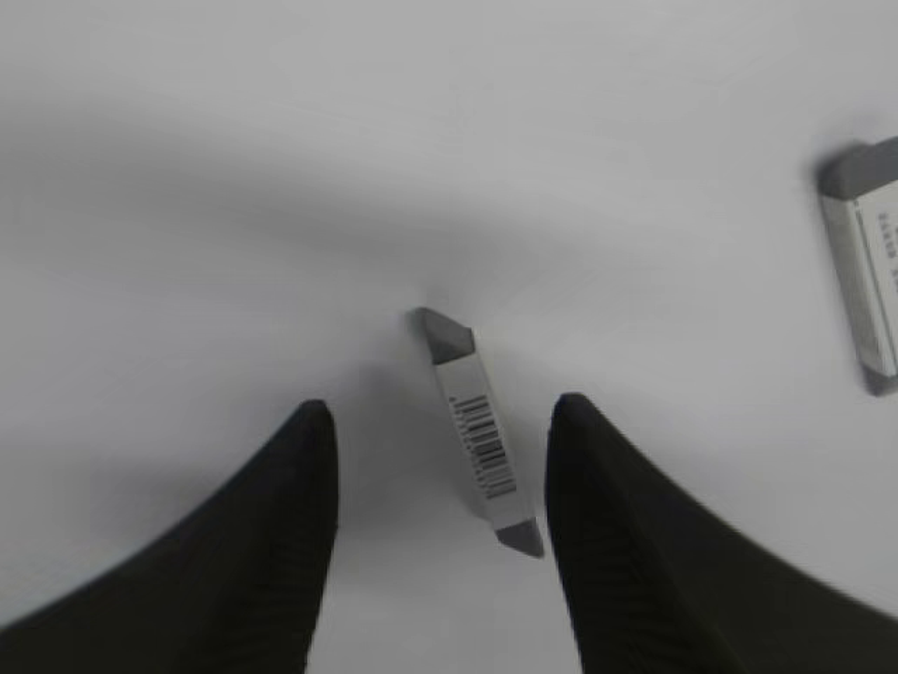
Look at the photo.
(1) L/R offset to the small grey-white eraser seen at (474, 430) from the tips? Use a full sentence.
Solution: In the left-right direction, the small grey-white eraser seen at (474, 430) is displaced from the claw by 0.7 cm right.
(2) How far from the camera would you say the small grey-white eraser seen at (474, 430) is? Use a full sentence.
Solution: The z-distance from the camera to the small grey-white eraser seen at (474, 430) is 15.1 cm.
